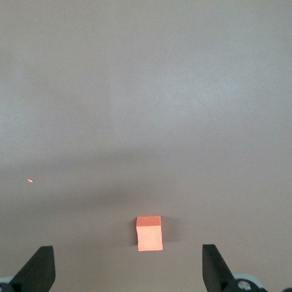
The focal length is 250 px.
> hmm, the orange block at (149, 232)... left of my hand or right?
right
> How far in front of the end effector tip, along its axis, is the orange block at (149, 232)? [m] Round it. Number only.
0.41
